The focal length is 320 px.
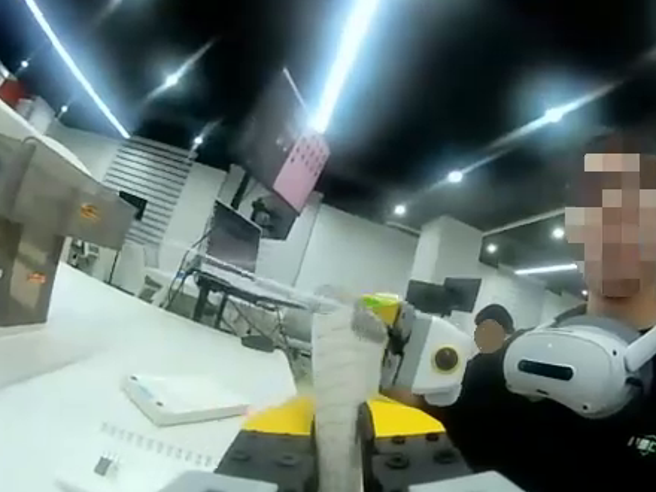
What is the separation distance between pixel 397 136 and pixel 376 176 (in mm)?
920

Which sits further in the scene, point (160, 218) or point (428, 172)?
point (160, 218)

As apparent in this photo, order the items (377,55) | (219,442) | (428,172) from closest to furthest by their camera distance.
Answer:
(219,442) → (377,55) → (428,172)

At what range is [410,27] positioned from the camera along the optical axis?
1807 mm

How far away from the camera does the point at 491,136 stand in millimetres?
2606

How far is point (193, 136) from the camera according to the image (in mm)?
4220

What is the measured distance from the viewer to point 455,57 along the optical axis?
1.934 meters

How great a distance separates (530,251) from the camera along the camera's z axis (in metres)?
4.210

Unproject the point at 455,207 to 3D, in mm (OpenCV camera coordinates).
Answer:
(1741, -525, 4053)

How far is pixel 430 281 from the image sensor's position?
376.4cm

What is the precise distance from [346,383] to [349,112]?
323.0cm

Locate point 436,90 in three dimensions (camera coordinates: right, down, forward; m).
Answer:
(0.912, -1.343, 2.355)

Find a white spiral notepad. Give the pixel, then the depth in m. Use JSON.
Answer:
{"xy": [161, 459], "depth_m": 0.171}

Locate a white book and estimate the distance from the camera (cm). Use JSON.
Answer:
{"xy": [181, 392], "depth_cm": 30.7}

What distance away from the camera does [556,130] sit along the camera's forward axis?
2134mm

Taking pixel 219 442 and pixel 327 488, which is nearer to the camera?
pixel 327 488

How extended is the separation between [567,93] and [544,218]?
6.828ft

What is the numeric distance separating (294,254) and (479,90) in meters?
3.605

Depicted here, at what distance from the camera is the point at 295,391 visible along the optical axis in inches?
20.90
